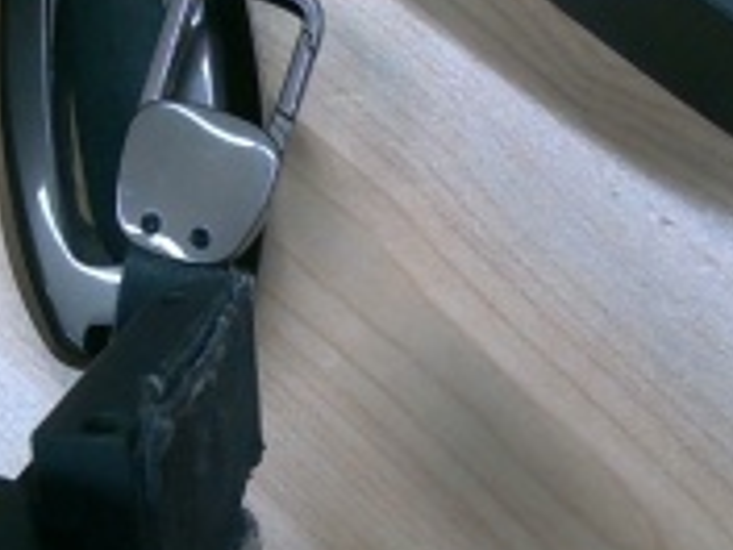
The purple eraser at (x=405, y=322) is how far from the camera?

I can't see the purple eraser here.

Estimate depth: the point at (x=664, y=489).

13.8cm

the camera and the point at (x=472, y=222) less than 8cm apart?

No

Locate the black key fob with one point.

(x=106, y=56)

